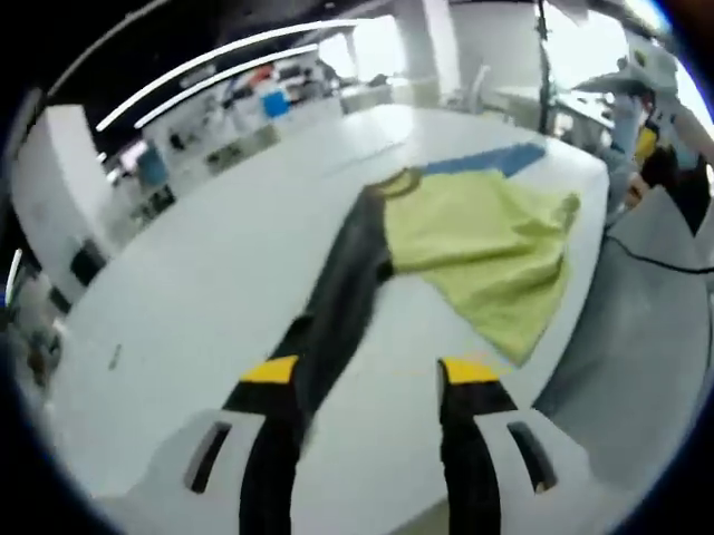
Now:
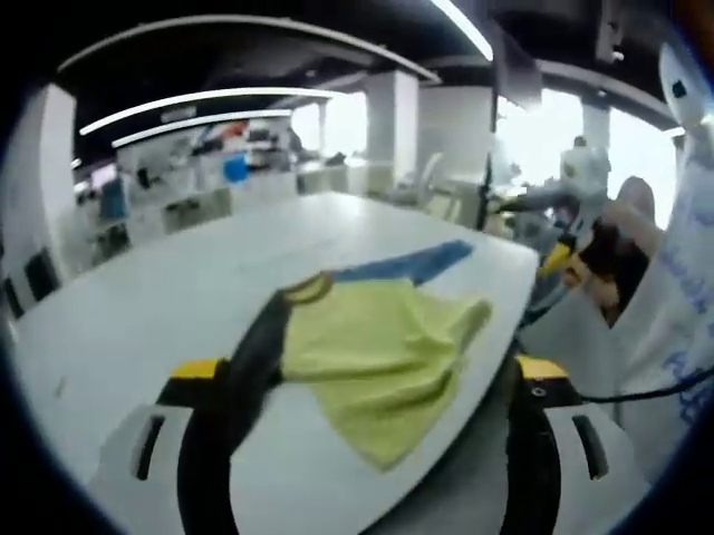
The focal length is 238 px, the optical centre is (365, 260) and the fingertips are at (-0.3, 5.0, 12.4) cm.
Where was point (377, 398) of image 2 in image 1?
[499, 281]
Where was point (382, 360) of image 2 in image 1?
[494, 244]
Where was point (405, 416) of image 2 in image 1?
[528, 299]
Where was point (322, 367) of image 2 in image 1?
[433, 255]
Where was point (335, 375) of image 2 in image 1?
[447, 262]
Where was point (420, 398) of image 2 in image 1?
[541, 280]
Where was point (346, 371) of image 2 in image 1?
[459, 257]
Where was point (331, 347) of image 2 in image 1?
[437, 235]
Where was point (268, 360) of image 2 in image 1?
[373, 255]
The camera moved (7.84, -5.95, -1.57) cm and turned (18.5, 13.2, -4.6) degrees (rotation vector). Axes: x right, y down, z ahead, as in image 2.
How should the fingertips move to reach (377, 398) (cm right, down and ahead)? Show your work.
Match in image 1: (499, 281)
Lens distortion: too large to triangulate
Depth by eye ≈ 26.8 cm
Right of the camera ≈ 1.5 cm
Down from the camera ≈ 17.6 cm
From the fingertips = (right, down, depth) − fingertips = (1.5, 17.6, 26.8) − (-0.3, 5.0, 12.4) = (1.8, 12.6, 14.4) cm
Between the fingers? no
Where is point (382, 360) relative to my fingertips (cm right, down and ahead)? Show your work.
Match in image 1: (494, 244)
Lens distortion: too large to triangulate
Depth by eye ≈ 32.5 cm
Right of the camera ≈ 2.4 cm
Down from the camera ≈ 14.5 cm
From the fingertips = (right, down, depth) − fingertips = (2.4, 14.5, 32.5) − (-0.3, 5.0, 12.4) = (2.7, 9.5, 20.1) cm
Between the fingers? no
